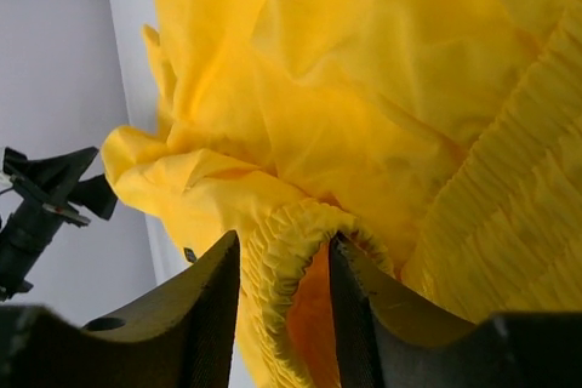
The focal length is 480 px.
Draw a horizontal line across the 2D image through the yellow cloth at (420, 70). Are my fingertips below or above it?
In the 2D image, the fingertips are below the yellow cloth at (420, 70).

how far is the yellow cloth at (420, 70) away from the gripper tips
My estimate: 63 millimetres.

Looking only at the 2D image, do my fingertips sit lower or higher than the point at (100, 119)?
In the 2D image, the fingertips appear lower than the point at (100, 119).

